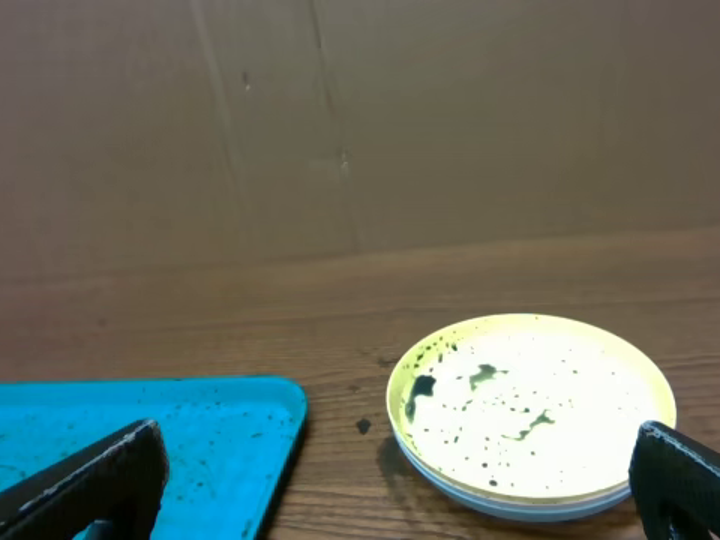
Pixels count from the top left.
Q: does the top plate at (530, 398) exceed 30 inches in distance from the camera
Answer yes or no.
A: no
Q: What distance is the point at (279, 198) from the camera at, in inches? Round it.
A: approx. 25 inches
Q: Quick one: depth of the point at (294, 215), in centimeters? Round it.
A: approx. 64 centimeters
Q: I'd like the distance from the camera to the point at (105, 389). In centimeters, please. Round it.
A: approx. 45 centimeters
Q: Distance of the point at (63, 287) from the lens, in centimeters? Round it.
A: approx. 75 centimeters
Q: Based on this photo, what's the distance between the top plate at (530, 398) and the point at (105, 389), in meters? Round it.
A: approx. 0.36 meters
